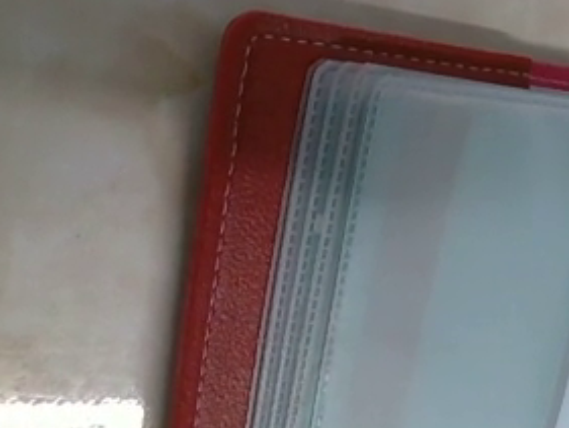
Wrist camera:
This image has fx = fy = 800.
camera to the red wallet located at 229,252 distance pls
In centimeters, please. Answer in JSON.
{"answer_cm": 12.2}
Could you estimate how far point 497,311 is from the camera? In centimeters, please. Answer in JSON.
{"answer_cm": 14.2}
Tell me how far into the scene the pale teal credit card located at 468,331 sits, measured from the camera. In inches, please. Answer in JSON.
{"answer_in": 5.5}
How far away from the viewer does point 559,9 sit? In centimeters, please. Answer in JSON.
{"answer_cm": 14.5}
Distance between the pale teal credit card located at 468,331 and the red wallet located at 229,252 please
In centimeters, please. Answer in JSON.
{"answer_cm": 4.7}
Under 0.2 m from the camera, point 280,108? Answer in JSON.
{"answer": true}
